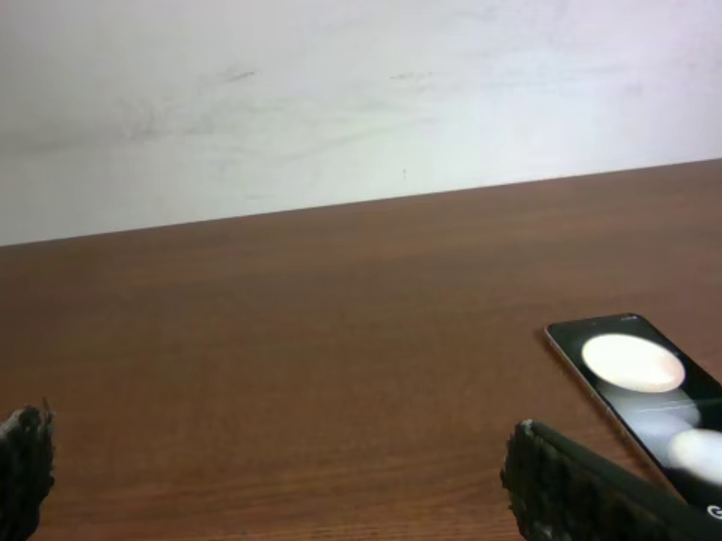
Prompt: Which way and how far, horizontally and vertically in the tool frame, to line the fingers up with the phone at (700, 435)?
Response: right 23 cm, down 13 cm

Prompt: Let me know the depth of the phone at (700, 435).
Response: 27 cm

